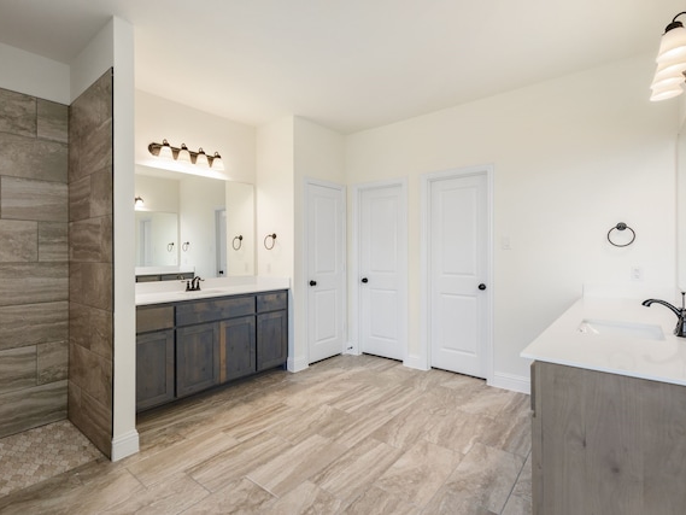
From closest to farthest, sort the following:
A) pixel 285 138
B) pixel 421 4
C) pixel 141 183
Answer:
pixel 421 4 < pixel 141 183 < pixel 285 138

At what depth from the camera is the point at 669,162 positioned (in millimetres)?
2611

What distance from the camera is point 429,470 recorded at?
2086 millimetres

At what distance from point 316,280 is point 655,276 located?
2.85m

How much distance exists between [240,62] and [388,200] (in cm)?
210

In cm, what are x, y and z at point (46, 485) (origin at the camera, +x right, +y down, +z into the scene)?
(-159, 122, 189)

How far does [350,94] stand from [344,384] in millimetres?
2658

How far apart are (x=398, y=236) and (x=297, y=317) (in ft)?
4.63

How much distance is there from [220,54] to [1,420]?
292cm

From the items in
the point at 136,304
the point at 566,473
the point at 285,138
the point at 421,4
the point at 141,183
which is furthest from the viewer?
the point at 285,138

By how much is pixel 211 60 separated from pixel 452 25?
5.53 ft

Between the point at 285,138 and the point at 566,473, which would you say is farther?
the point at 285,138

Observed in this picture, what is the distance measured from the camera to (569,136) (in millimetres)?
2979

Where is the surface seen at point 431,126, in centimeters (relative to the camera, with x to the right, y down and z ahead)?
(89, -134, 372)

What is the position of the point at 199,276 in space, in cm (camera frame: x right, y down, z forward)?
(-143, 19, 355)

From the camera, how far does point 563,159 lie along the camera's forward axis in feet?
9.89

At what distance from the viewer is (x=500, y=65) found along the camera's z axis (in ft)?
9.21

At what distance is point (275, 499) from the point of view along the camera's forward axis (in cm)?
181

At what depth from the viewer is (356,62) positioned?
2.71 meters

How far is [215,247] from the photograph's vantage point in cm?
369

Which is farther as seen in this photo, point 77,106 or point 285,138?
point 285,138

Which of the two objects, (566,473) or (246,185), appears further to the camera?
(246,185)

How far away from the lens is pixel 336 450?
7.48 ft
